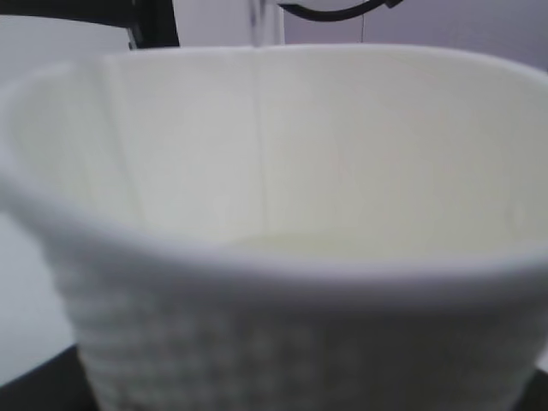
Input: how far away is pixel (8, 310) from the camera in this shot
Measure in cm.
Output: 36.4 cm
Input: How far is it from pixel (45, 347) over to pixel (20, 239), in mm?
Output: 179 mm
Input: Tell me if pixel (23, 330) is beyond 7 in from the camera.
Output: Yes
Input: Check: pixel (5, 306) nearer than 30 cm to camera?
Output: No
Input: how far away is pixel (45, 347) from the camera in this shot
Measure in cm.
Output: 32.7 cm
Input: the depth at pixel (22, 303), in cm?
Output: 37.1 cm
